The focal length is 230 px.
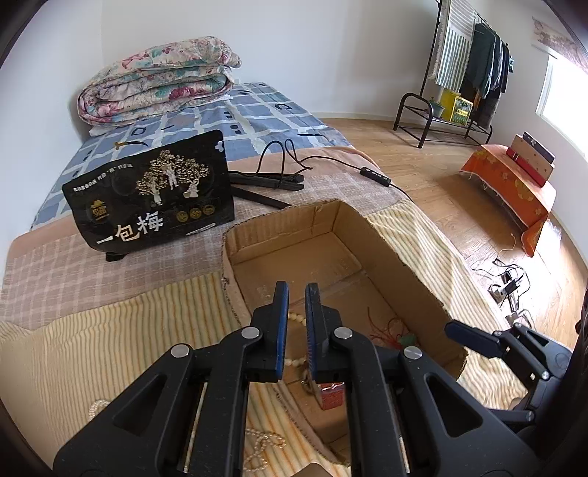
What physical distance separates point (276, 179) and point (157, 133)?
1.772 ft

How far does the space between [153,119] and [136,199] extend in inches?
29.60

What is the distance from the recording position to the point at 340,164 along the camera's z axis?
0.484 m

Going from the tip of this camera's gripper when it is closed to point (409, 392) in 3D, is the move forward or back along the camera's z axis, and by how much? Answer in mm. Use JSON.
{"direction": "back", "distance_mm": 83}

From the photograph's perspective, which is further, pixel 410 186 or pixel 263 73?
pixel 263 73

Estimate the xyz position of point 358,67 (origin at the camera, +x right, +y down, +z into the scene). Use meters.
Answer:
(0.494, -1.287, 1.377)

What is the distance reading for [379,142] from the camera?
1.412 metres

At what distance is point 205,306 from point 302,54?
1.617 metres

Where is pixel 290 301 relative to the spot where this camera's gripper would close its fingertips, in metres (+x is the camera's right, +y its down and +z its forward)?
(-0.006, 0.045, 0.121)

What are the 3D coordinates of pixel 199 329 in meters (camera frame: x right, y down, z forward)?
(-0.108, 0.109, 0.221)

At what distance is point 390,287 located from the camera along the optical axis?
9.93 inches

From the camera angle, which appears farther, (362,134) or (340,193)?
(362,134)

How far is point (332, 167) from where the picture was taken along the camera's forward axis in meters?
0.471

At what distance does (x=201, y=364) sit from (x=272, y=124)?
72.6 cm

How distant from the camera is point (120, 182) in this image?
0.698ft

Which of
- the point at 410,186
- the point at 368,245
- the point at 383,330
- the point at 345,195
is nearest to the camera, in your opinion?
the point at 383,330

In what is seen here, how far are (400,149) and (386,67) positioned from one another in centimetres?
80.8

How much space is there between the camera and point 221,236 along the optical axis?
31.7cm

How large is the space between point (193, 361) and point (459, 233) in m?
1.135

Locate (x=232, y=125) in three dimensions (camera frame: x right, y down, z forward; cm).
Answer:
(-20.2, -34.3, 65.5)

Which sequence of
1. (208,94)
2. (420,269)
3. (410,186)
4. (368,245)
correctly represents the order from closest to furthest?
(368,245) → (420,269) → (208,94) → (410,186)

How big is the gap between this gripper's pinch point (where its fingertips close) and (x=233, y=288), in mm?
97

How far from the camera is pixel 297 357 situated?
0.687ft

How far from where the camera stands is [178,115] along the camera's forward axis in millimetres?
728

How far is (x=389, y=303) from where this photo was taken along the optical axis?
0.844 feet

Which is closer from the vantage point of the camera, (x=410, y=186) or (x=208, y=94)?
(x=208, y=94)

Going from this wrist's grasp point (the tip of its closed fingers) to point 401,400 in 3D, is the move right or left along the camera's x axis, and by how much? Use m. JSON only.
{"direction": "right", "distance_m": 0.033}
